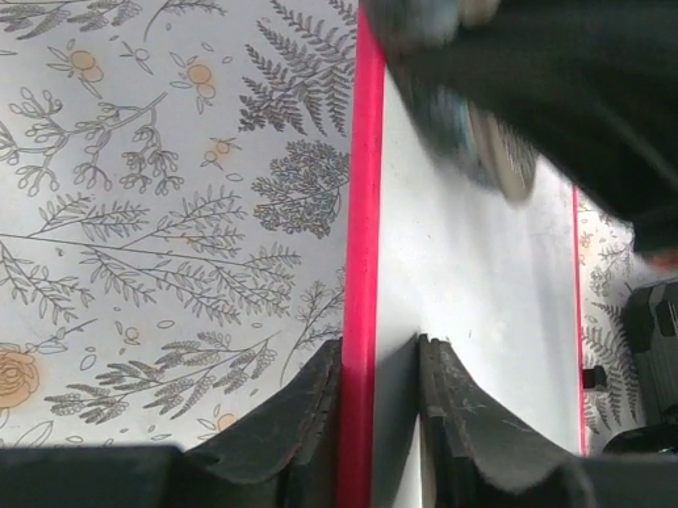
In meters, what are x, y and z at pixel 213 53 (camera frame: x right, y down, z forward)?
(-0.070, -0.114, 0.336)

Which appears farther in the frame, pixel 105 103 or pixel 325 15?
pixel 325 15

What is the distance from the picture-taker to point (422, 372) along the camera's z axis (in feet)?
0.417

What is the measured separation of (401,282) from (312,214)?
207 mm

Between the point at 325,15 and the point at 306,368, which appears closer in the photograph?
the point at 306,368

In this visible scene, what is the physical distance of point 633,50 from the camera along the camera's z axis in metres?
0.106

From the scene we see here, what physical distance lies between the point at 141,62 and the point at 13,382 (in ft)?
0.571

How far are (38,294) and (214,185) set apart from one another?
0.102 m

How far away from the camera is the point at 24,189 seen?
28.6 centimetres

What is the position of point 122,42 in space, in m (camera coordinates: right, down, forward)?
(-0.113, -0.112, 0.317)

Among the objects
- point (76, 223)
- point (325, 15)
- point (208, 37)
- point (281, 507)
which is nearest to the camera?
point (281, 507)

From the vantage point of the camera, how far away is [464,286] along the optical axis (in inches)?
6.80

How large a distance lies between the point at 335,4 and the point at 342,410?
1.057 feet

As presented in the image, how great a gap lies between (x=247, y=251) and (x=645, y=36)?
9.70 inches

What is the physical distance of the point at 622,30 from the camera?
0.107 metres

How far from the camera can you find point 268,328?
0.318 meters

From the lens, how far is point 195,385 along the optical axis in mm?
298

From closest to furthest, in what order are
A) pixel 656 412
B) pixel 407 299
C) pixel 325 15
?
pixel 407 299 → pixel 325 15 → pixel 656 412

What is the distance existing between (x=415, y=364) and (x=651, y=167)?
76mm

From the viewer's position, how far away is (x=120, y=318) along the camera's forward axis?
29.1 cm

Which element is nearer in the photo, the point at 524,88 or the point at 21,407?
the point at 524,88

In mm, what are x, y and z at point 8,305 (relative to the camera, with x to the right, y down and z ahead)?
(-151, 24, 274)

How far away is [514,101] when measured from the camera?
5.26 inches
